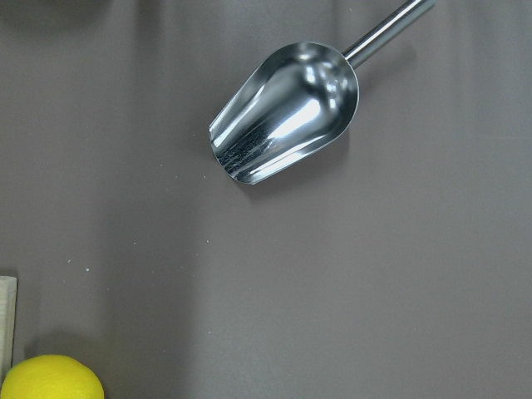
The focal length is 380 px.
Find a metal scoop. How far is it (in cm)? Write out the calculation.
Position in the image: (288, 112)
Edges: (289, 45), (356, 111)
Apparent size = sqrt((356 - 289)^2 + (111 - 45)^2) = 94 px
Actual size: about 8.5 cm
Distance from the camera = focal length * actual size / apparent size = 380 * 8.5 / 94 = 34.4 cm
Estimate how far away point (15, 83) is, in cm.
38.2
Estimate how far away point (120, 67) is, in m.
0.39
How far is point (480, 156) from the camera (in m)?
0.39
